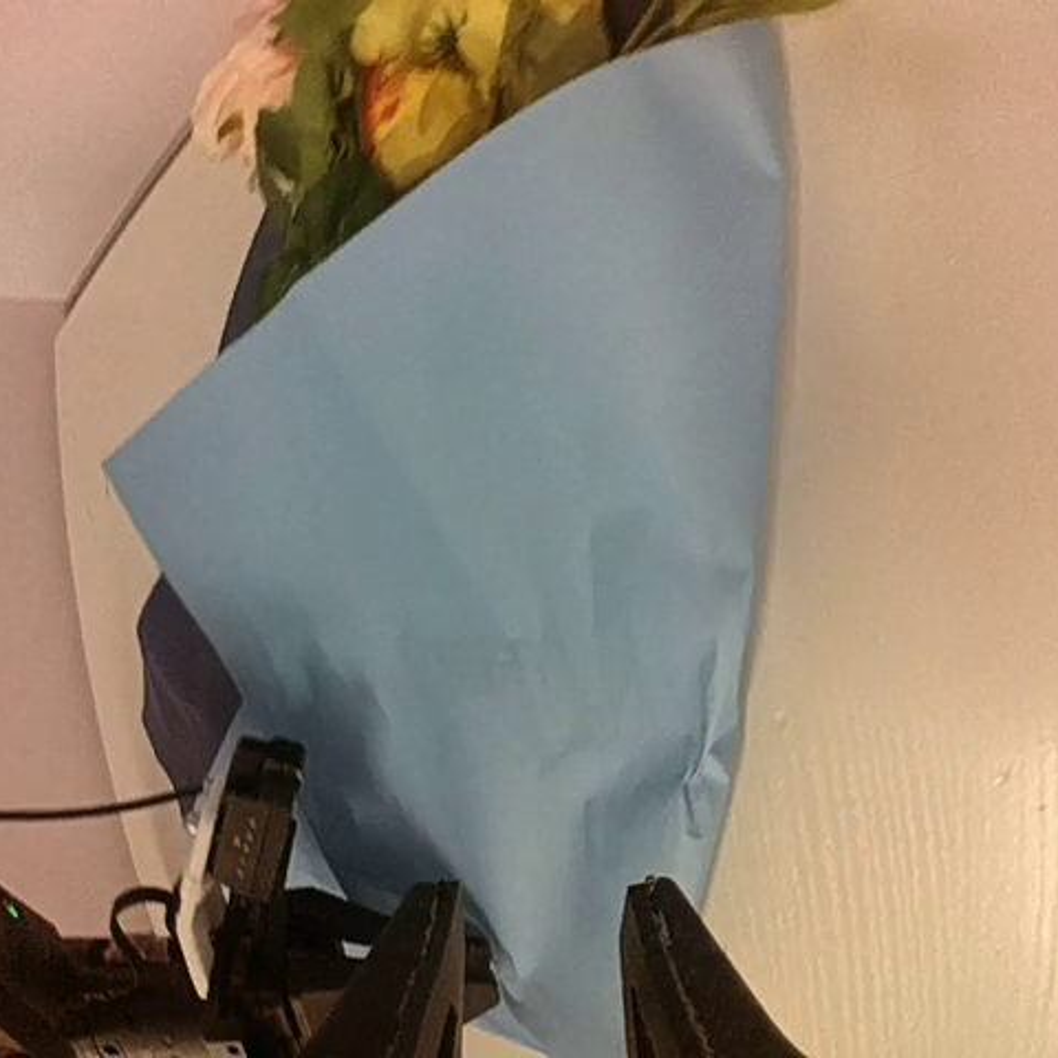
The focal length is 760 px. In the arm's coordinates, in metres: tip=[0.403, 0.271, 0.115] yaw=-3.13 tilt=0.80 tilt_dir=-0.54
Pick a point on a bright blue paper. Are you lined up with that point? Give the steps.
Bright blue paper: pixel (455, 505)
Where the gripper would land if lowered vertically: (848, 699)
Gap right in the image ≈ -0.117 m
Gap up in the image ≈ 0.048 m
Image right, in the arm's axes = (cos(yaw), sin(yaw)) = (cos(-3.13), sin(-3.13)) = (-1.000, -0.012)
Image up, in the arm's axes = (-sin(yaw), cos(yaw)) = (0.012, -1.000)
Move = gap right × image right + gap up × image up = -0.117 × (-1.000, -0.012) + 0.048 × (0.012, -1.000) = (0.118, -0.047) m
New position = tip + move = (0.403, 0.271) + (0.118, -0.047) = (0.521, 0.224) m
Distance to move = √(0.118² + (-0.047)²) = 0.127 m
Lined up (within 0.02 m)? 0.127 ≥ 0.02, so no
